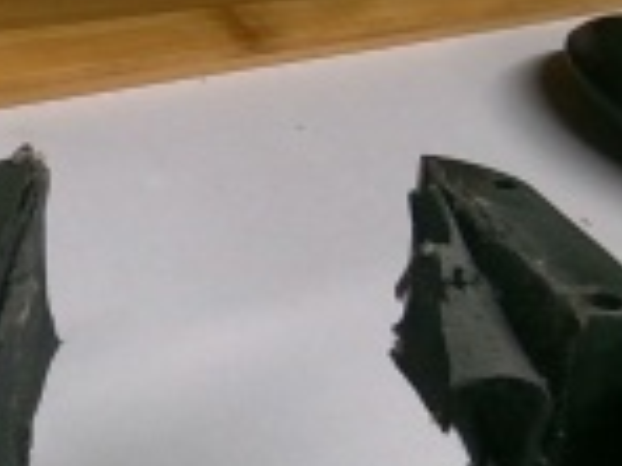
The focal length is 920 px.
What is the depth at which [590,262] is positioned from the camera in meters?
0.086

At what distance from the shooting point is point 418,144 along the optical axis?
0.921 feet

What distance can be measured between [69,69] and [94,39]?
1.6 centimetres

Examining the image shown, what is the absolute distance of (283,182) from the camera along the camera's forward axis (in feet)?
0.808

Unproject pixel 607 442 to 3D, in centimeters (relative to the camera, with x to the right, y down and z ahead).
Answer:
(2.4, 1.7, 8.2)

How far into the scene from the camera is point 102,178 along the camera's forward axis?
22.4cm

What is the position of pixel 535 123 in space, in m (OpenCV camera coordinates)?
(0.072, -0.036, 0.313)

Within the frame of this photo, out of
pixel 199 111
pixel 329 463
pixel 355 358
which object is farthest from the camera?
pixel 199 111

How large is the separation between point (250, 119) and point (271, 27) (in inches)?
1.51

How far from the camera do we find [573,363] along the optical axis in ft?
0.258

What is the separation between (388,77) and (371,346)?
11.7 cm

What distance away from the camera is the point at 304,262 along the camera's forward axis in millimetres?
227

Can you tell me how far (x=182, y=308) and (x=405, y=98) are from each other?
0.126m

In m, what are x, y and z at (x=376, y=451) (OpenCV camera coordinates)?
(0.012, 0.045, 0.195)

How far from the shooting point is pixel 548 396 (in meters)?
0.081

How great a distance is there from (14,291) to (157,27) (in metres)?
0.195

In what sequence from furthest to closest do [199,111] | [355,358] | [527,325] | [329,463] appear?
[199,111] > [355,358] > [329,463] > [527,325]

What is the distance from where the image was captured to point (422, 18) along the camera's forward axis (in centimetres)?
32.3

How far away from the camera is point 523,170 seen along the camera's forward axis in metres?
0.290

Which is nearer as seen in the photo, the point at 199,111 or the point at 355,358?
the point at 355,358

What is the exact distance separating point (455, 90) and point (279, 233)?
107 mm

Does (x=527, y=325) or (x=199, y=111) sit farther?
(x=199, y=111)
